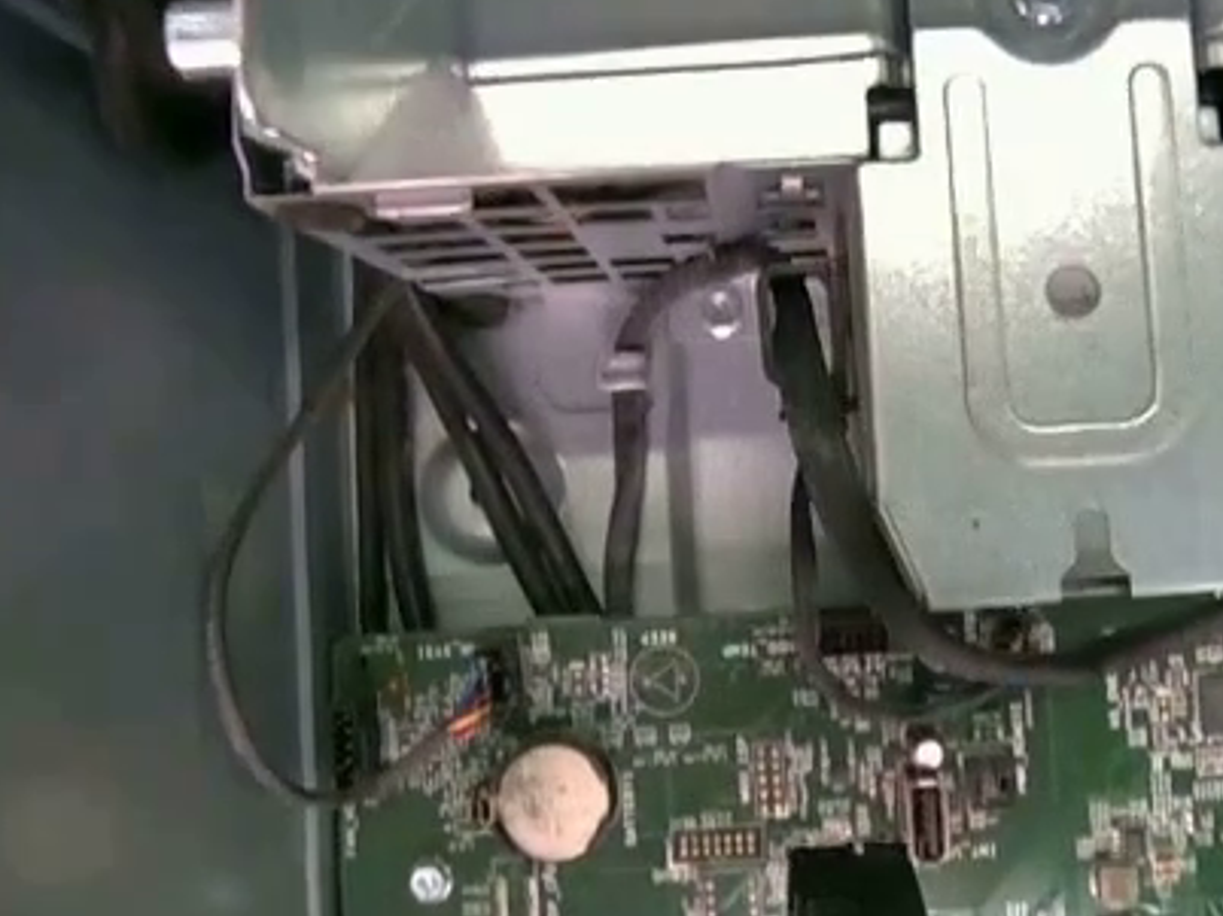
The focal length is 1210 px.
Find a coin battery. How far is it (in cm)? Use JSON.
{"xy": [549, 795], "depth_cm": 21.1}
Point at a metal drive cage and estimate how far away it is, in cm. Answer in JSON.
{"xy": [1066, 260], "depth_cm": 14.1}
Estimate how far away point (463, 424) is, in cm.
22.7
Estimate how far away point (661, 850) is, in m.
0.217
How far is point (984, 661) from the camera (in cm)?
17.1
